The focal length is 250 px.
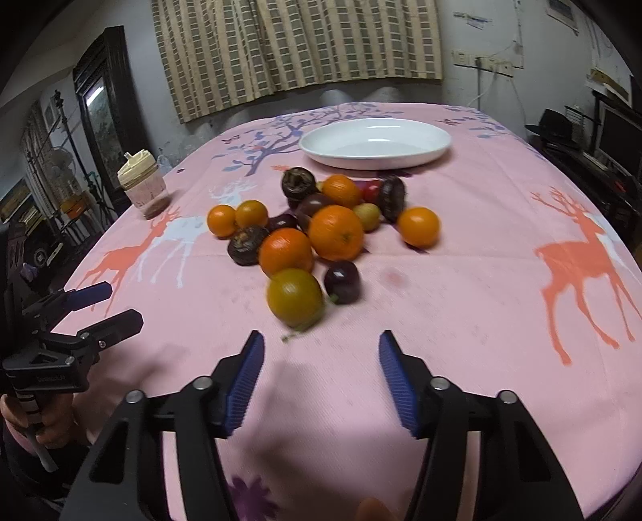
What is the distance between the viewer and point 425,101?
3.039 feet

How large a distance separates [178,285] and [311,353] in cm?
16.6

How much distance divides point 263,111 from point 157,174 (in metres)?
1.007

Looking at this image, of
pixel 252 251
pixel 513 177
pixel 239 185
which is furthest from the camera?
pixel 239 185

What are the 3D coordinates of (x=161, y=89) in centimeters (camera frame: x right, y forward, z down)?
(-102.0, 97.6, -115.9)

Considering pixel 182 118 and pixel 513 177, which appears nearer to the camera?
pixel 513 177

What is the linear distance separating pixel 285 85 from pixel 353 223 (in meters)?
1.056

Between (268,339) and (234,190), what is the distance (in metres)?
0.285

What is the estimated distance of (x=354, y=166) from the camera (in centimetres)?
30.3

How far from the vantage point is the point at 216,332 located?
175 millimetres

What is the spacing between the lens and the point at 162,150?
131.9cm

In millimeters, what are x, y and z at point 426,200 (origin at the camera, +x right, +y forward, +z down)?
(116, 251, -82)

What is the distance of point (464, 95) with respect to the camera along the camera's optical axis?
83.6cm

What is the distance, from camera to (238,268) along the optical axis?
8.81 inches

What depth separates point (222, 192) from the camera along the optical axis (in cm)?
36.7

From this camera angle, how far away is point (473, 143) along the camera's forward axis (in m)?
0.352

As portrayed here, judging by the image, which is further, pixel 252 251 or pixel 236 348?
pixel 252 251

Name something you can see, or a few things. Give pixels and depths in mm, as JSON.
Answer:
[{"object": "empty white oval plate", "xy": [375, 144], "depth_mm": 394}, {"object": "dark plum", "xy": [342, 281], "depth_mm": 163}]
